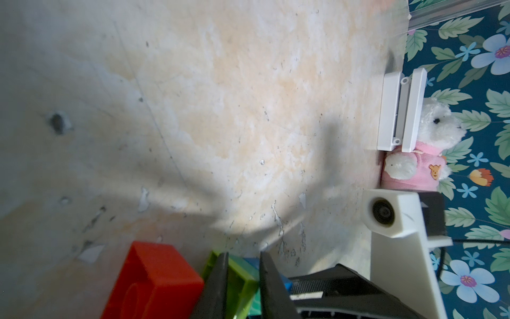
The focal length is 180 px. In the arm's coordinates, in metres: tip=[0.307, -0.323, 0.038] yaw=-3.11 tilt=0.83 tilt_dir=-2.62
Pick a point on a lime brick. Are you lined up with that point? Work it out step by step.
Lime brick: pixel (245, 287)
Going straight down, the gripper lands at: (245, 261)
Offset right in the image: about -0.009 m
Offset up in the image: about -0.005 m
Image right, in the arm's axes = (cos(yaw), sin(yaw)) = (cos(-3.11), sin(-3.11)) = (-1.000, -0.032)
Image up, in the arm's axes = (-sin(yaw), cos(yaw)) = (0.032, -1.000)
Move = offset right * image right + offset up * image up = -0.009 * (-1.000, -0.032) + (-0.005) * (0.032, -1.000) = (0.009, 0.005) m
Goal = tip + move = (0.307, -0.323) + (0.009, 0.005) = (0.316, -0.318) m
Length of the move = sqrt(0.009^2 + 0.005^2) = 0.010 m
Lined up (within 0.02 m)? 0.010 < 0.02, so yes
